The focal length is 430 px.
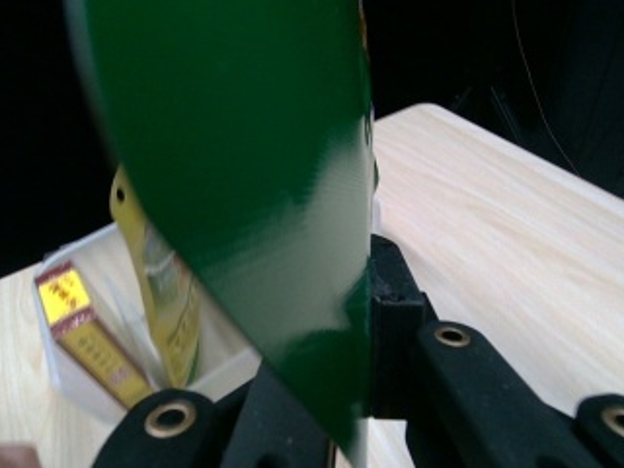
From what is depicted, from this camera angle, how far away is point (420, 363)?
69 mm

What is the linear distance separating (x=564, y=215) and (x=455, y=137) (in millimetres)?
171

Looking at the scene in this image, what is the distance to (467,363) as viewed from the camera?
64mm

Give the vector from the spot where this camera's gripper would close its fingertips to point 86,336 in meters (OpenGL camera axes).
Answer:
(-0.129, -0.048, -0.112)

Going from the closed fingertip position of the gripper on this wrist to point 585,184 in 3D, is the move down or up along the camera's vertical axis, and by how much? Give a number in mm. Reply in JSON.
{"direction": "up", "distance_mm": 56}

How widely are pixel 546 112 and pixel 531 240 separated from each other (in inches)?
41.79

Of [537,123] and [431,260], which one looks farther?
[537,123]

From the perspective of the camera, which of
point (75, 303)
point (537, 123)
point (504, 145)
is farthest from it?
point (537, 123)

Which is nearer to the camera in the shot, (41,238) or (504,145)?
(504,145)

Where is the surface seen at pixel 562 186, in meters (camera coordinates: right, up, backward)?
(0.253, 0.048, -0.426)

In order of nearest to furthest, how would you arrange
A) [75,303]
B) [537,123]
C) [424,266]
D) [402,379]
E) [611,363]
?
[402,379] → [75,303] → [611,363] → [424,266] → [537,123]

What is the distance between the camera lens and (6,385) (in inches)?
13.82

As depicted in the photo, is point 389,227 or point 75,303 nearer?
point 75,303

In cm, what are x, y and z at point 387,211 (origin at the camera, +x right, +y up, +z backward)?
(7.7, 2.3, -43.8)

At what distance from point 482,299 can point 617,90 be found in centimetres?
108.2

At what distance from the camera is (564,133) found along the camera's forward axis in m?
1.236

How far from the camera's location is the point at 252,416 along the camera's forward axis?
0.056 meters

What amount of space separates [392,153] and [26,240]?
2.737 ft

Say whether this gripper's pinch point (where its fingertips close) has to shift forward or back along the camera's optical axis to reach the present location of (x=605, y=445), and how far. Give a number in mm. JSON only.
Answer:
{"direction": "back", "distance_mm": 61}

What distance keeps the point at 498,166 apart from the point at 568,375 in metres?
0.248

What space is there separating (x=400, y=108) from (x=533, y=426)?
4.397ft

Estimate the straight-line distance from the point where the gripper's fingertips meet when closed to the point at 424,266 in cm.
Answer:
28.1

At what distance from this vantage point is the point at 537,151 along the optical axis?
51.96 inches

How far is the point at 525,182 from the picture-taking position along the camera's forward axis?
438mm

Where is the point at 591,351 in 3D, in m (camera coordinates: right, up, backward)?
(0.197, -0.083, -0.296)

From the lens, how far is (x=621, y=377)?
0.921 ft

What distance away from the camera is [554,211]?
0.402m
